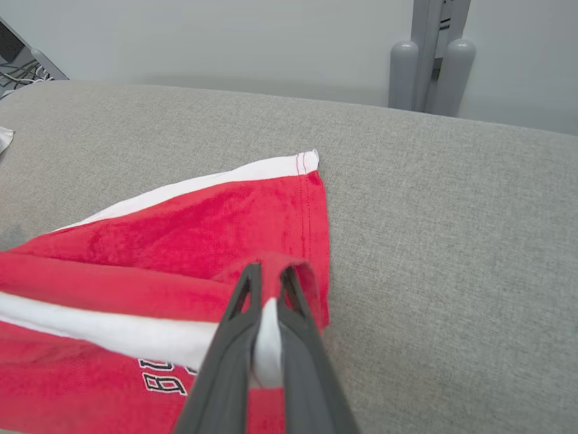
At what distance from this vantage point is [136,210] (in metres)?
0.246

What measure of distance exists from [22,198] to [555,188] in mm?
472

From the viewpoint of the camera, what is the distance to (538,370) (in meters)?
0.166

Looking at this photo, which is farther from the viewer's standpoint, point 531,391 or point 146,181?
point 146,181

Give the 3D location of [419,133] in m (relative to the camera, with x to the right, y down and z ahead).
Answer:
(0.103, -0.067, 0.255)

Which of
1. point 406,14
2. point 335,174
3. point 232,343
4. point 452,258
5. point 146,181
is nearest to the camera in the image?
point 232,343

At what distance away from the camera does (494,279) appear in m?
0.190

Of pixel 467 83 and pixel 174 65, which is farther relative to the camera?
pixel 174 65

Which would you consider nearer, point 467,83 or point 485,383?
point 485,383

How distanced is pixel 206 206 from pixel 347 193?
0.107m

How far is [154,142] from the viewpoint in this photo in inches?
12.00

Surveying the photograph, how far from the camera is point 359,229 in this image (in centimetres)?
21.9

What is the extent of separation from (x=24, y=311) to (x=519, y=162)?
0.324 m

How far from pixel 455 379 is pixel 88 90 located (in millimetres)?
507

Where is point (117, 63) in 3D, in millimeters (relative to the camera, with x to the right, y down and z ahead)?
(-416, -372, 713)

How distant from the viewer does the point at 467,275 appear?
0.635ft

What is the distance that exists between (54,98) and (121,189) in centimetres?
25.9

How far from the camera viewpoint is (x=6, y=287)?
175 mm

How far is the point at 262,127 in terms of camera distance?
28.8 cm

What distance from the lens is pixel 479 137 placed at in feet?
0.803

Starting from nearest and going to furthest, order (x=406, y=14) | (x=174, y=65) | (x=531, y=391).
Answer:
(x=531, y=391)
(x=406, y=14)
(x=174, y=65)

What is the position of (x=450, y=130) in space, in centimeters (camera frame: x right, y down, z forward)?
(12.7, -6.8, 25.3)

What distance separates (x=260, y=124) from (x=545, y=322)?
24.9cm
